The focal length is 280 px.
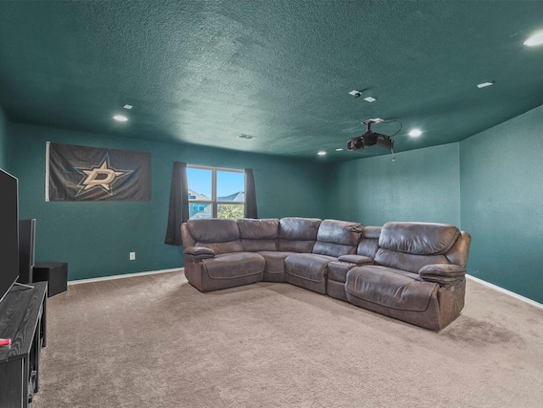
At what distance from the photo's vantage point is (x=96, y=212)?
4440mm

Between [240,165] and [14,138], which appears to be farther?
[240,165]

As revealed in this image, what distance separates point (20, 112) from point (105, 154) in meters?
1.22

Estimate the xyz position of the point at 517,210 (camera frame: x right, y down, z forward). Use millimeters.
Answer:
(3204, 88, 3795)

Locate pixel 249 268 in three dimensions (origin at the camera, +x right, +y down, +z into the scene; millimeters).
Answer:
(-322, 937, 4069)

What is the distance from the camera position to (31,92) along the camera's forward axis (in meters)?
2.83

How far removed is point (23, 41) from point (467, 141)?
589 centimetres

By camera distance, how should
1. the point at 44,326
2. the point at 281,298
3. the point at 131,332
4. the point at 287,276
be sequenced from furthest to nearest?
the point at 287,276 > the point at 281,298 > the point at 131,332 > the point at 44,326

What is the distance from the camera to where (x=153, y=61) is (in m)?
2.28

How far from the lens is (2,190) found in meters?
1.54

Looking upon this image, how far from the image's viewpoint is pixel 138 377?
1.87 meters

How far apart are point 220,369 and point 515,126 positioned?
4.56 metres

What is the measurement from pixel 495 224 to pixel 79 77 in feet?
18.0

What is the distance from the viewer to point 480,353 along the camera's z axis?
2.28m

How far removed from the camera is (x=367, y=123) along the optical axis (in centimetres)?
404

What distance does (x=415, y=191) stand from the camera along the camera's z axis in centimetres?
580

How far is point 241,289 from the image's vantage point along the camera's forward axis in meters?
3.95

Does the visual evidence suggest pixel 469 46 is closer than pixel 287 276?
Yes

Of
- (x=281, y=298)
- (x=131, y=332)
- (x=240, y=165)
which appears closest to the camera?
(x=131, y=332)

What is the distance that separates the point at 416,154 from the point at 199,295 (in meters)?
4.93

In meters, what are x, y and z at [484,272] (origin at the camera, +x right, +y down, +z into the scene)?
(3.30, 1.07, 4.50)

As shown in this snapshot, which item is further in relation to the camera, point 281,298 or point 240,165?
point 240,165

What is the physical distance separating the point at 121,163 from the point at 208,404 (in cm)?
415
